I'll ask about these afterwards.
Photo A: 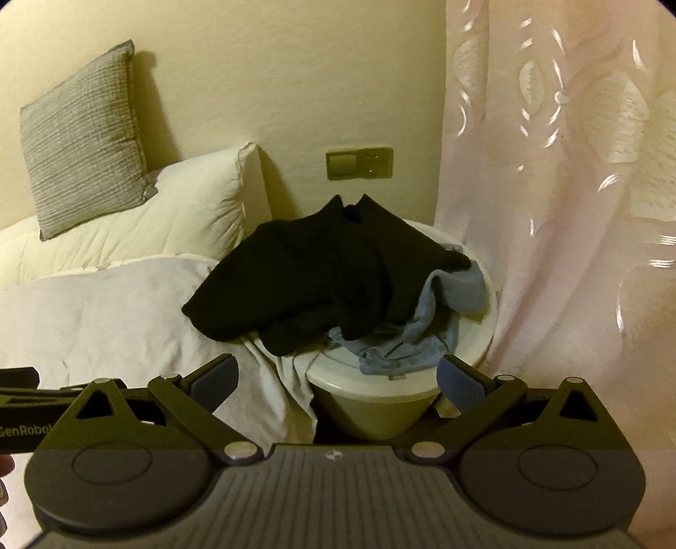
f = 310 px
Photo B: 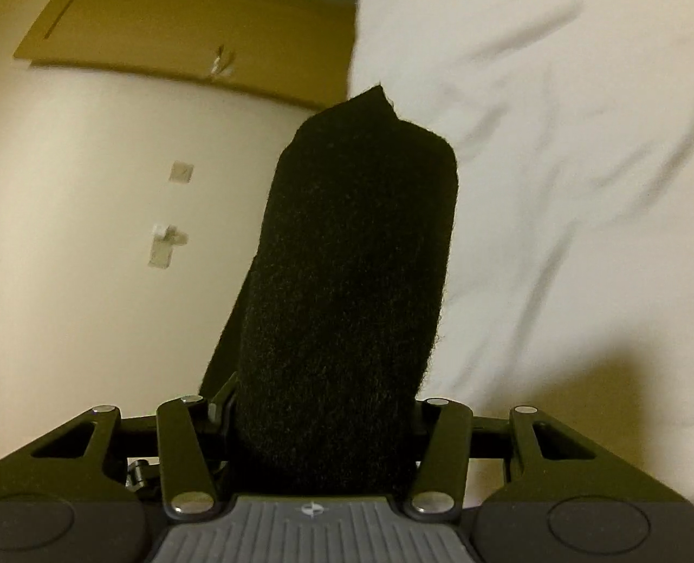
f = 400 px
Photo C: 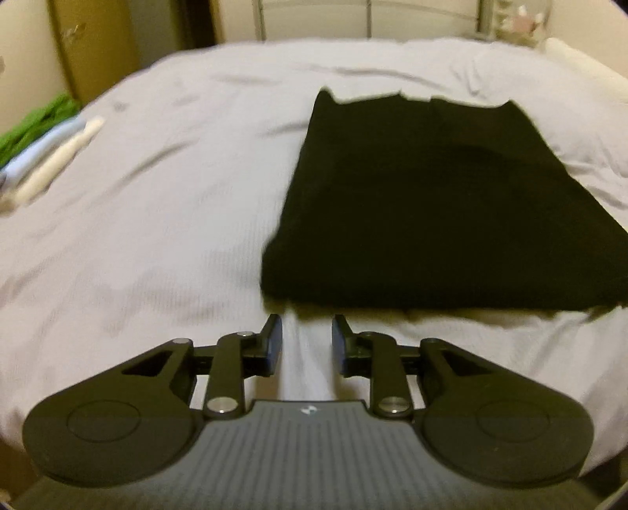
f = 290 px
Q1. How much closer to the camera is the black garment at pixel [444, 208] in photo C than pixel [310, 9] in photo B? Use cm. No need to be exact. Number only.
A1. 171

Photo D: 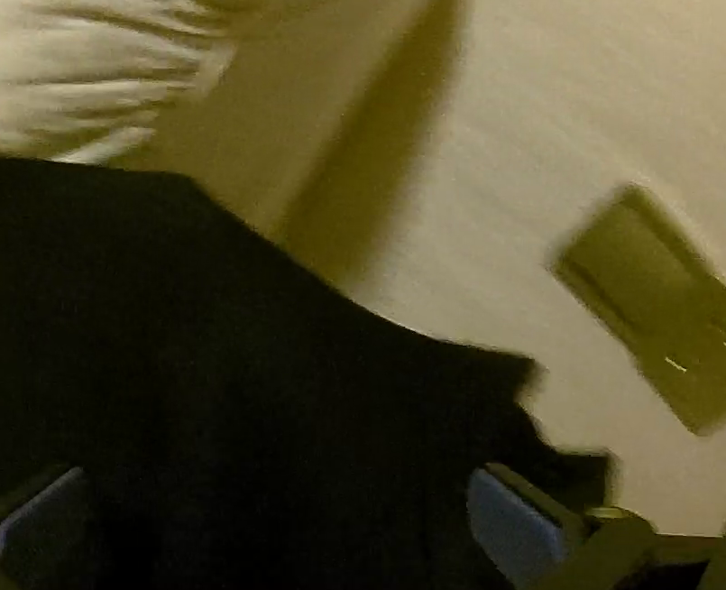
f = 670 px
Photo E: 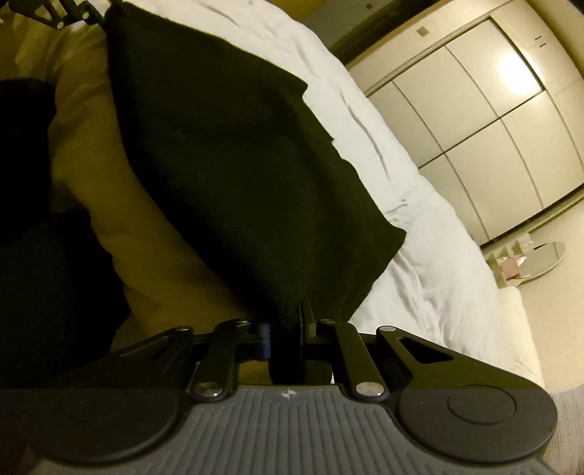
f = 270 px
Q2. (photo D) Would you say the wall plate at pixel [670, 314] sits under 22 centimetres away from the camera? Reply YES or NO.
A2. NO

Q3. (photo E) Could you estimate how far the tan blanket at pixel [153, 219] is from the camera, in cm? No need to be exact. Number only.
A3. 13

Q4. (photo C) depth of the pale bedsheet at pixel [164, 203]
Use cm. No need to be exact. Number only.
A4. 27

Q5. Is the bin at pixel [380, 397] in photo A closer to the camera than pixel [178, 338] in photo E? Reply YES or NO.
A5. NO

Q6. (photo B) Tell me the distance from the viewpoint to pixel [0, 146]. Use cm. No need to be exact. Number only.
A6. 131

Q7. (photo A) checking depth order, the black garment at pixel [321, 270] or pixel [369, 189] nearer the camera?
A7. black garment at pixel [321, 270]

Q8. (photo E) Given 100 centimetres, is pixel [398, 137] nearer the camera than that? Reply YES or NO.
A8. NO

